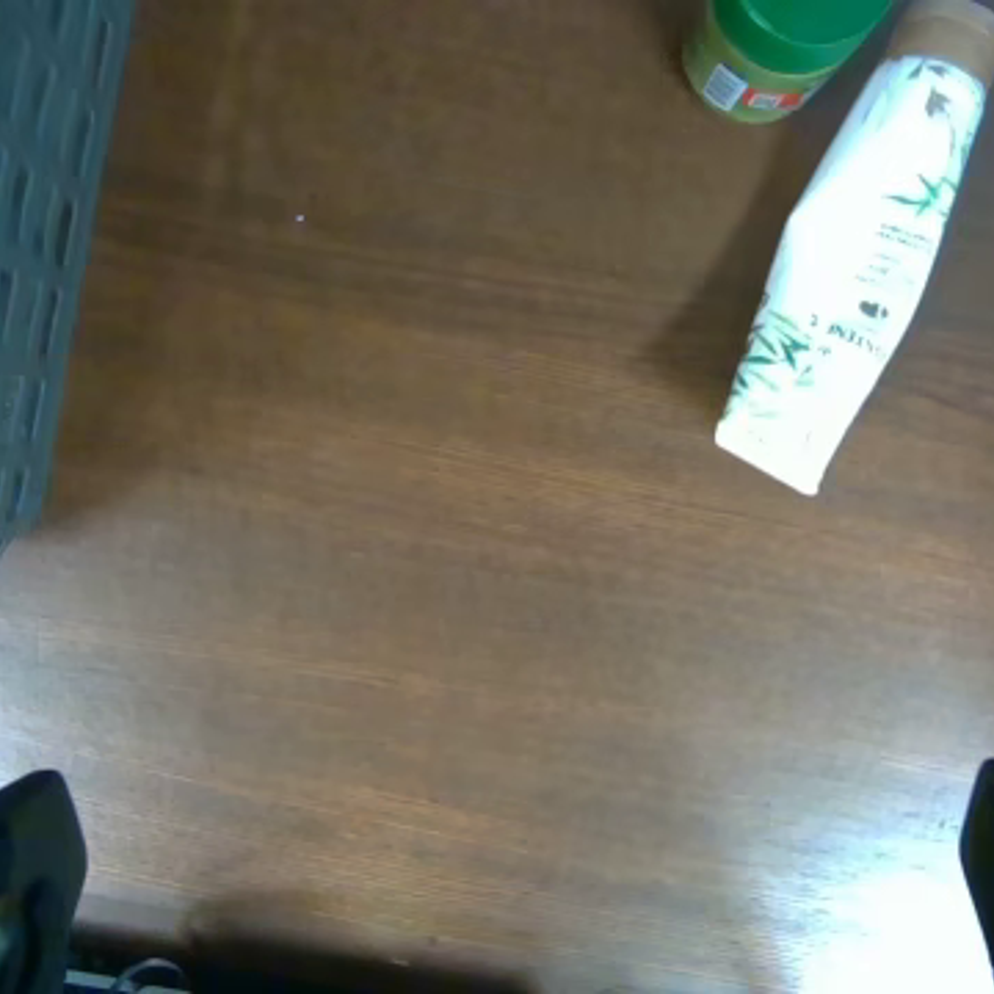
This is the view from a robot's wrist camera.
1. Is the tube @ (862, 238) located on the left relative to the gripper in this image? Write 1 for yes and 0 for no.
0
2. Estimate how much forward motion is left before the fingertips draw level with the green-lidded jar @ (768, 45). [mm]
about 316 mm
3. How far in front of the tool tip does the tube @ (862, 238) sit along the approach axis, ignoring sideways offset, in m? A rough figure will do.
about 0.33 m
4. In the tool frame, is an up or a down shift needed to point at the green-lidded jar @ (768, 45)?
up
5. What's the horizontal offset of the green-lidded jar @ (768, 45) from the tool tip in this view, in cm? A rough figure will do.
right: 9 cm
